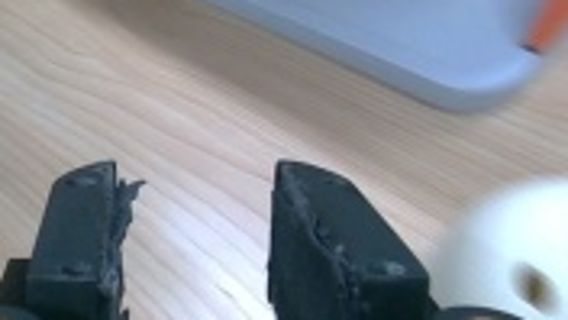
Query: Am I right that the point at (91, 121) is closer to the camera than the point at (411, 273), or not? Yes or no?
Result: No.
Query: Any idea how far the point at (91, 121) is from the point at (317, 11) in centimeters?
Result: 10.8
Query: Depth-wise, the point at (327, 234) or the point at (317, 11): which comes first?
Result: point at (327, 234)
